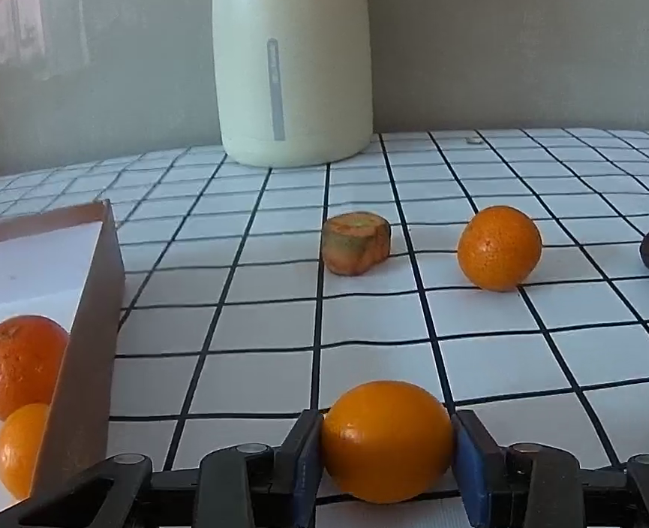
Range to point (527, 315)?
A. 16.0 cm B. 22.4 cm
B.
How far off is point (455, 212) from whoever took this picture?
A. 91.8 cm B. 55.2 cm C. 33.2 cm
C.
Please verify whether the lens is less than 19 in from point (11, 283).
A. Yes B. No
A.
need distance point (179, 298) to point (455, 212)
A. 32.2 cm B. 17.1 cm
B.
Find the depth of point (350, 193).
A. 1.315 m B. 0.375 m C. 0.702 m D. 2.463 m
B.
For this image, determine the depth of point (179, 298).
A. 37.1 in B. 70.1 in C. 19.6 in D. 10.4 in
D.
